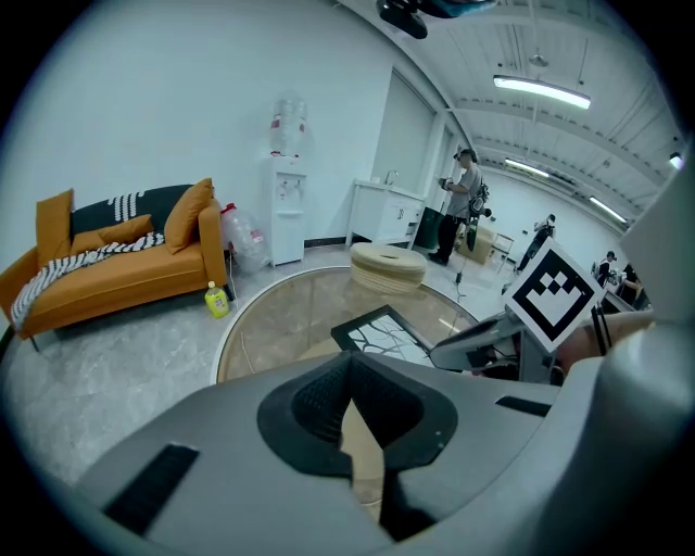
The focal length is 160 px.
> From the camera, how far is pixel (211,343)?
60.6 cm
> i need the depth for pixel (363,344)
19.9 cm
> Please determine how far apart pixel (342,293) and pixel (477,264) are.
326.7 cm
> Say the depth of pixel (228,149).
85.1 cm
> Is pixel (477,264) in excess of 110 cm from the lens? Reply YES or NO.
YES
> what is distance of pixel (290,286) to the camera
41.4 cm
